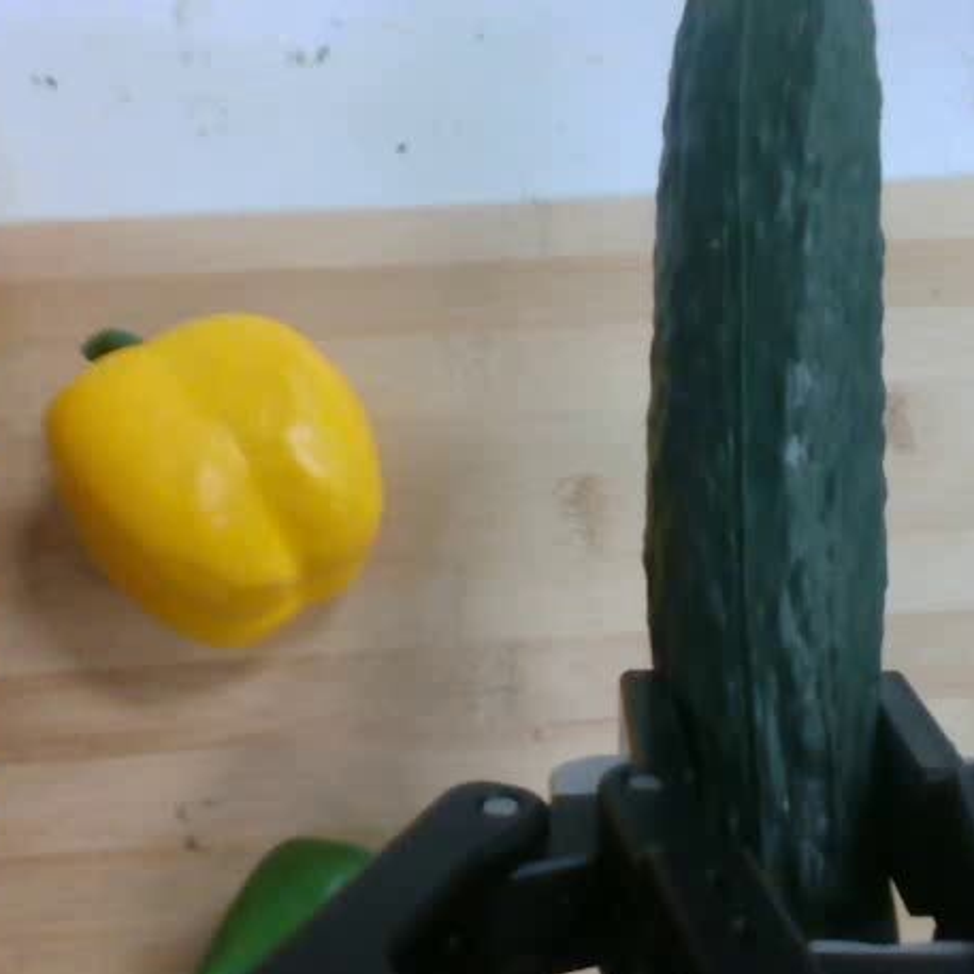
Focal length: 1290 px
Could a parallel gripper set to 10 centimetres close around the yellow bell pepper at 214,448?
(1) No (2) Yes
(2) Yes
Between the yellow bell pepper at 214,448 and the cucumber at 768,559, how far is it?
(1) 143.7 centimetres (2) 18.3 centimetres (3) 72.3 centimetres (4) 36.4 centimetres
(2) 18.3 centimetres
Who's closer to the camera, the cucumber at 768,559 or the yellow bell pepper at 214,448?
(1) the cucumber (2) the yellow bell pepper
(1) the cucumber
